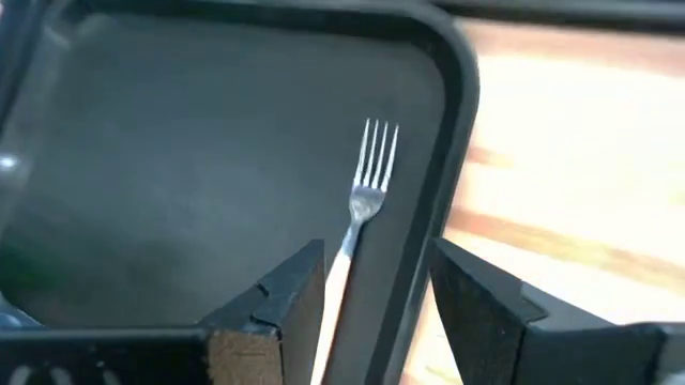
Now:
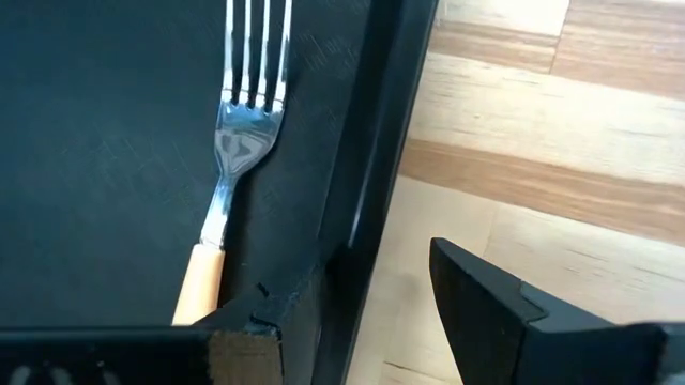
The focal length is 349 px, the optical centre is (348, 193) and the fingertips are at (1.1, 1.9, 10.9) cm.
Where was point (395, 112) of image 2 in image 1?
[445, 193]
